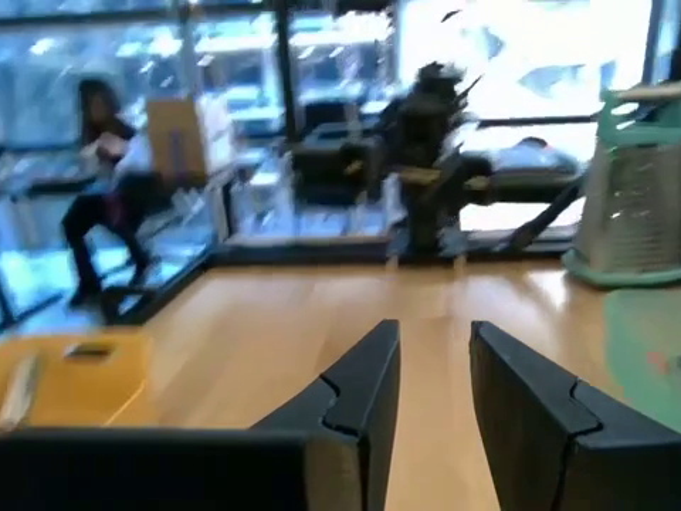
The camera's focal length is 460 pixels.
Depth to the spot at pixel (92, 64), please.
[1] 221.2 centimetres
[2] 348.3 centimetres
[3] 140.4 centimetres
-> 2
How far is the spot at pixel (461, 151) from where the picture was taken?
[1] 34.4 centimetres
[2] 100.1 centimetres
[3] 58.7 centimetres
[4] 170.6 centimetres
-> 3
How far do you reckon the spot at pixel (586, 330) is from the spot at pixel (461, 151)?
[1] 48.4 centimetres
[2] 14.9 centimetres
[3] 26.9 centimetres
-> 3
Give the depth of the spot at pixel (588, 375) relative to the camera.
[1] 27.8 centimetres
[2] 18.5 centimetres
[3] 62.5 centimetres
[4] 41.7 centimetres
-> 4
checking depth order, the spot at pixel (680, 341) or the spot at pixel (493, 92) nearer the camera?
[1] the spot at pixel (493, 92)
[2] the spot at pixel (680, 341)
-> 2
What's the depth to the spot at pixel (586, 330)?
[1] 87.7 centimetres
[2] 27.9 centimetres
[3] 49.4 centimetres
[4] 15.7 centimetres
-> 3
